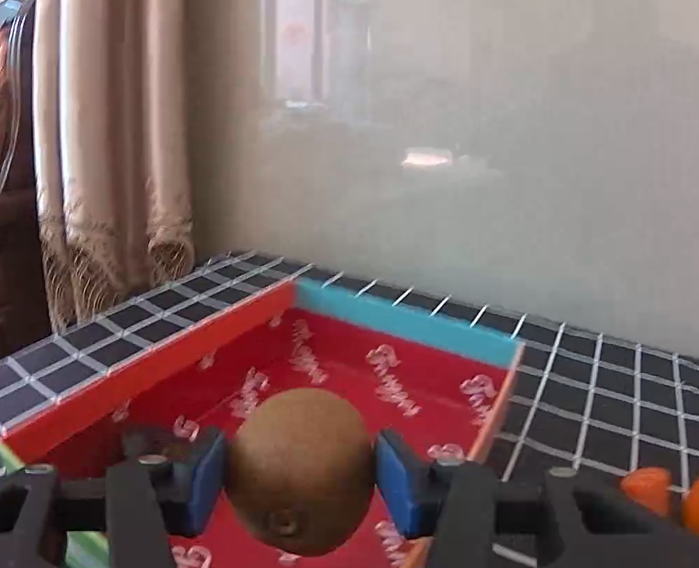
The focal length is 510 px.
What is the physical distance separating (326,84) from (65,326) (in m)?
0.442

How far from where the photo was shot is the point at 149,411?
0.249 m

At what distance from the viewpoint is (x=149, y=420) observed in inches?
9.85

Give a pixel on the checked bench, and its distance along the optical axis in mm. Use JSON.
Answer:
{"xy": [662, 400], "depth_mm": 335}

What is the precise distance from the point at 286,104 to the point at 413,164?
0.165 m

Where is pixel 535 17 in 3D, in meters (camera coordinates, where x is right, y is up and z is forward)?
(0.176, 0.248, 0.416)

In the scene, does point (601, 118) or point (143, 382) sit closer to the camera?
point (143, 382)

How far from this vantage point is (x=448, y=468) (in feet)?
0.309

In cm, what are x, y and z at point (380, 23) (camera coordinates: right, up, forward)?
(3.6, 26.9, 48.8)

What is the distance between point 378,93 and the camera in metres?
0.513

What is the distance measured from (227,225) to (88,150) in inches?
8.04

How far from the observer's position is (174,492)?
0.087m

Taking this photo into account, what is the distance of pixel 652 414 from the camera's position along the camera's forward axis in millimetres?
319

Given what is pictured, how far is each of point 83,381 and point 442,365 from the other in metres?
0.237

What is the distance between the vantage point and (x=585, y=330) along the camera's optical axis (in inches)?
18.71

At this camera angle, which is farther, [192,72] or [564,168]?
[192,72]

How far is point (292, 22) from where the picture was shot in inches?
20.87

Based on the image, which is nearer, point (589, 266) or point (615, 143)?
point (615, 143)

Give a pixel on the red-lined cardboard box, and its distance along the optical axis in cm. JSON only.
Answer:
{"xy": [147, 379], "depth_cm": 24.5}
